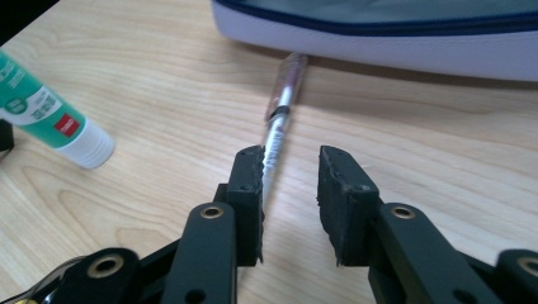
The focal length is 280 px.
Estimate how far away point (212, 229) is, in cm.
6.3
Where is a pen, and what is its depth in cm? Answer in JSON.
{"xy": [281, 114], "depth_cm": 15.5}
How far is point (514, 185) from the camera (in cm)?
11.1
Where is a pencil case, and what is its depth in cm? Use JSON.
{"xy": [381, 43], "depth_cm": 11.9}
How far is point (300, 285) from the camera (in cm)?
11.1
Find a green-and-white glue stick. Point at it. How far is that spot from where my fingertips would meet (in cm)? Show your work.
Where the fingertips would meet: pixel (290, 167), depth ≈ 11.2 cm
Green-and-white glue stick: pixel (51, 119), depth ≈ 14.4 cm
Ahead = object depth - fingertip depth = 14.4 - 11.2 = 3.2 cm
Right of the fingertips ≈ -12.3 cm
Down from the fingertips ≈ -2.3 cm
Distance = √(ahead² + right² + down²) = √(3.2² + (-12.3)² + (-2.3)²) = 12.9 cm
